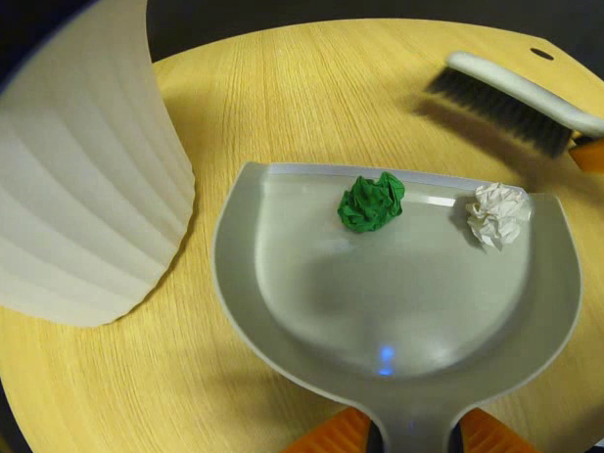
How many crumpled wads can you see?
Two wads
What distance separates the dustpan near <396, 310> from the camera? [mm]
I'd say 147 millimetres.
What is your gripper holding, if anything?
A grey dustpan
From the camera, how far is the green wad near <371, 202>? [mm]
It's roughly 159 millimetres from the lens.
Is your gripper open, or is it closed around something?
My gripper is closed around a handle.
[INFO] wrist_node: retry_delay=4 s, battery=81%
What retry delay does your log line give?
The log line gives a retry delay of 4 s.
